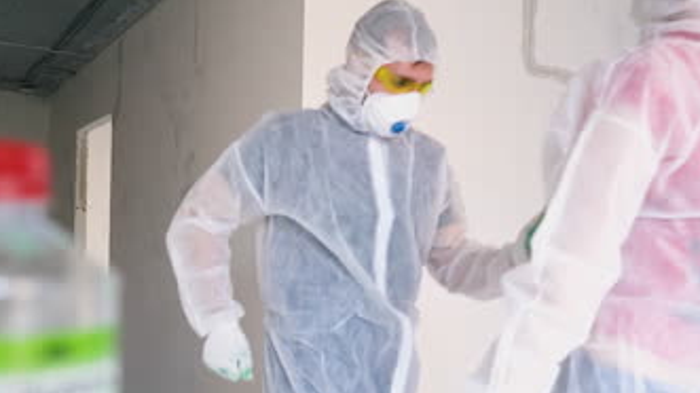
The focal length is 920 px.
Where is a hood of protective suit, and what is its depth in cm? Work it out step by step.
Pixel: (377, 51)
Edges: (333, 108), (415, 7)
Apparent span = √((415 - 333)² + (108 - 7)²) = 130 px
True span ≈ 27.1 cm
Distance from the camera = focal length · true span / apparent span = 920 · 27.1 / 130 = 191.8 cm
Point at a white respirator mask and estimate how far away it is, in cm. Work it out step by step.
Pixel: (390, 113)
Edges: (362, 117), (419, 106)
Apparent span = √((419 - 362)² + (117 - 106)²) = 58 px
True span ≈ 12.0 cm
Distance from the camera = focal length · true span / apparent span = 920 · 12.0 / 58 = 190.3 cm
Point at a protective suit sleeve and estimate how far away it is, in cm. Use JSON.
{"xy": [565, 267], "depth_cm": 139.2}
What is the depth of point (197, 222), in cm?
194.0
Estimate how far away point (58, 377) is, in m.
0.840
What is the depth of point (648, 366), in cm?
142.3
